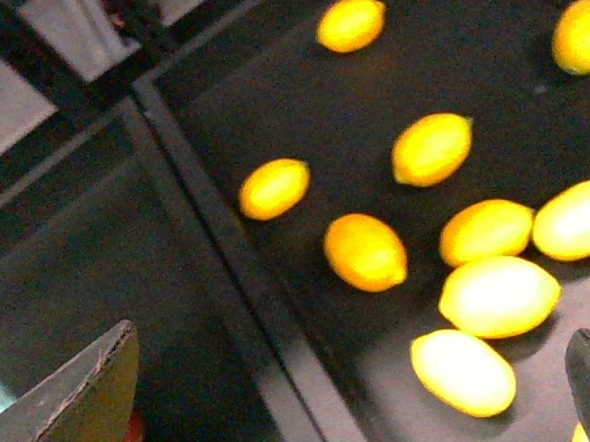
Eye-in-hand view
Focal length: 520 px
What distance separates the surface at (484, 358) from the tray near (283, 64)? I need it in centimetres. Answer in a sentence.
In the real scene, the surface at (484, 358) and the tray near (283, 64) are separated by 51.9 centimeters, point to point.
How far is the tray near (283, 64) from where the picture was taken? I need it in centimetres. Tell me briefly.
The depth at the tray near (283, 64) is 75.6 centimeters.
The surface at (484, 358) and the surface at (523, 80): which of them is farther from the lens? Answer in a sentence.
Looking at the surface at (484, 358) and the surface at (523, 80), the one further back is the surface at (523, 80).
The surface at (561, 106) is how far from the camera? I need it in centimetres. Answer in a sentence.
In this image, the depth of the surface at (561, 106) is roughly 53.2 centimeters.
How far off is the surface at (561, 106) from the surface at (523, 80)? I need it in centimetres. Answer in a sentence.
As the crow flies, the surface at (523, 80) to the surface at (561, 106) is 5.9 centimeters.
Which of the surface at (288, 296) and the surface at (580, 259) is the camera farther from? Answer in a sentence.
Of the surface at (288, 296) and the surface at (580, 259), the one with the larger depth is the surface at (288, 296).
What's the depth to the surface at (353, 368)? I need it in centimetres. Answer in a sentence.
The photo places the surface at (353, 368) at a depth of 46.5 centimeters.
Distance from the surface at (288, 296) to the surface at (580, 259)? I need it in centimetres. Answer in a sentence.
Going straight from the surface at (580, 259) to the surface at (288, 296) covers 26.6 centimeters.
